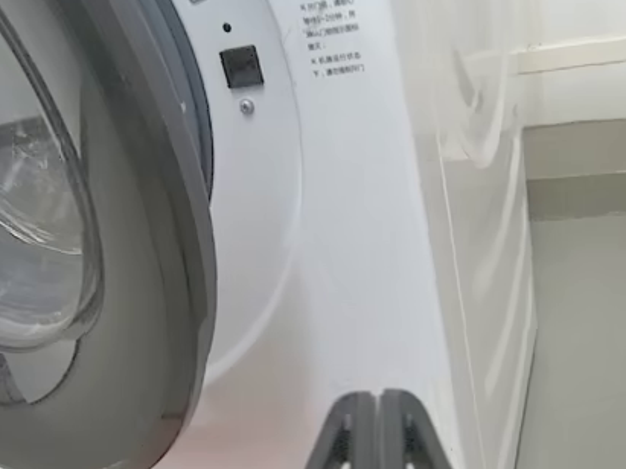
farther from viewpoint pixel 285,66 vs pixel 602,215 = pixel 602,215
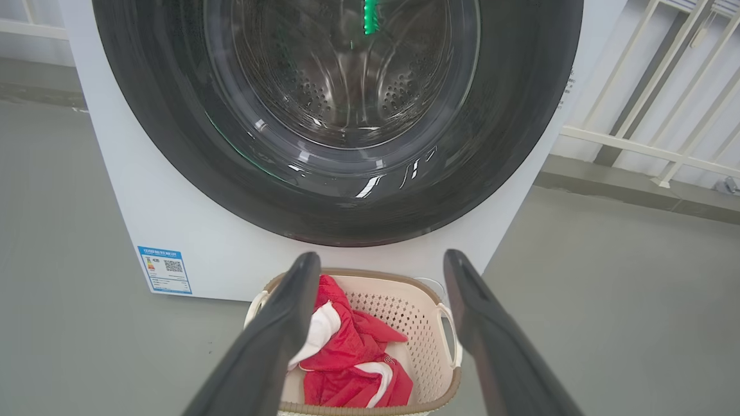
farther from viewpoint the door located at 515,114 vs the white railing located at 676,114 = white railing
